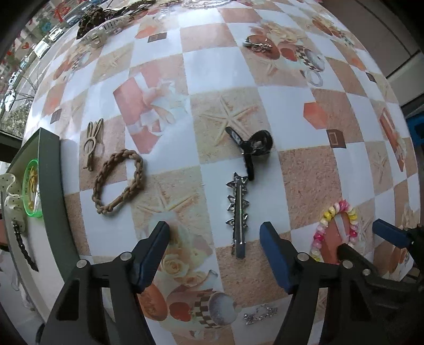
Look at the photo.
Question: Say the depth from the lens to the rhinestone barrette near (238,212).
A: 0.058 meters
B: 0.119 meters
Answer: B

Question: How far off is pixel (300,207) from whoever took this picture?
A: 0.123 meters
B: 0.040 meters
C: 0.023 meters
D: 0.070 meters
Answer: A

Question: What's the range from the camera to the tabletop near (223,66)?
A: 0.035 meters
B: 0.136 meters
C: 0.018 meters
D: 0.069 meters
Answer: B

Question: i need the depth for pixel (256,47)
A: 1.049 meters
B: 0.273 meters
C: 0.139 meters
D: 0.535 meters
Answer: C

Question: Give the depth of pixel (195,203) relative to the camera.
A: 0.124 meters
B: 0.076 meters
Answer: A

